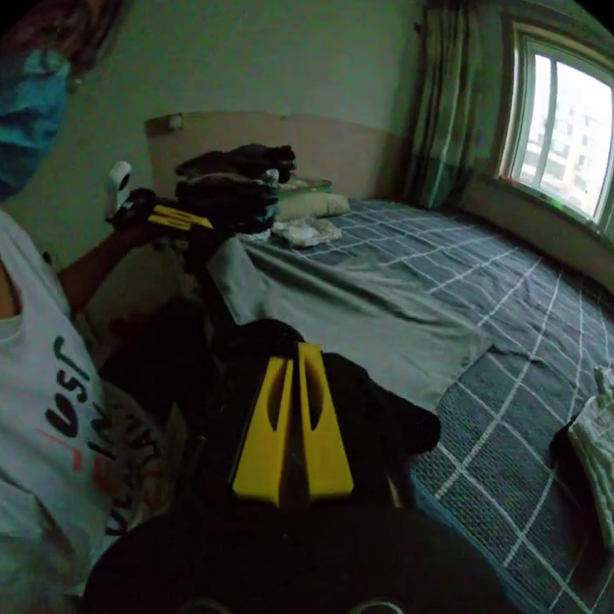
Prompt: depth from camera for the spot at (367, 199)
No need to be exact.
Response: about 93 in

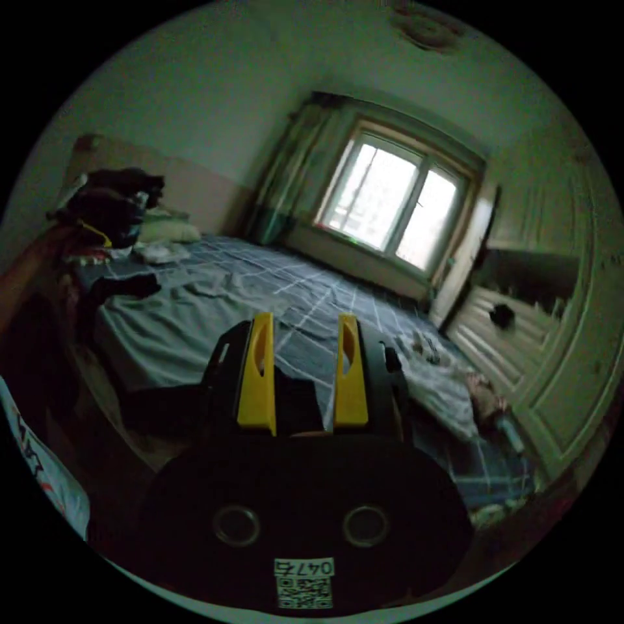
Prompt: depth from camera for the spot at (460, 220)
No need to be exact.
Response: about 87 in

